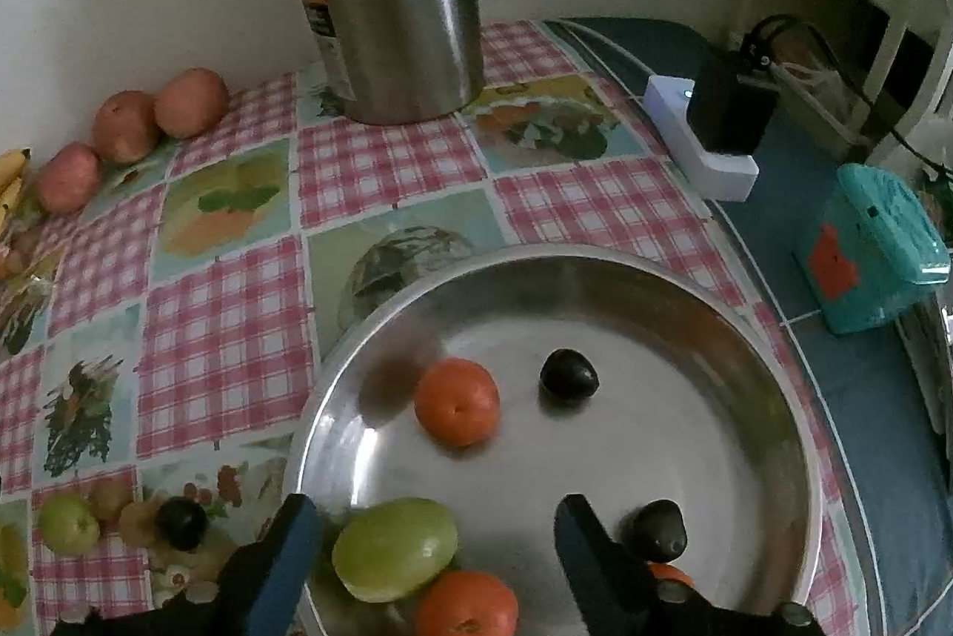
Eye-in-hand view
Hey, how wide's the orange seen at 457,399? 3.5cm.
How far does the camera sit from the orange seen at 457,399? 18.3cm.
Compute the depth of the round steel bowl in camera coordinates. 19.1cm.
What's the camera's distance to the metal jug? 23.0cm.
